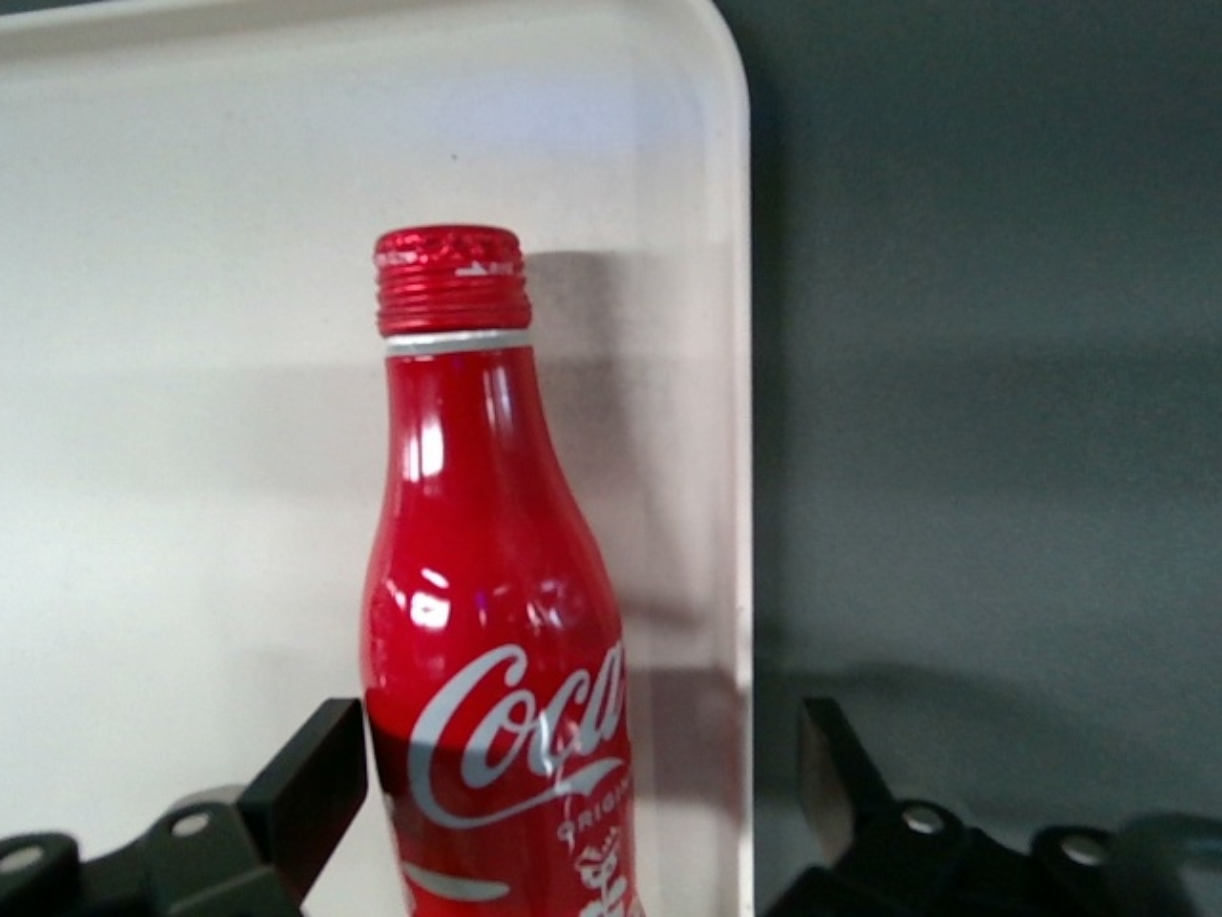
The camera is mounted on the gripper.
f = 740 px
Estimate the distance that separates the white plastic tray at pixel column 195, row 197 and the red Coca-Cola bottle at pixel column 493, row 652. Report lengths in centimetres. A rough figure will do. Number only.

14

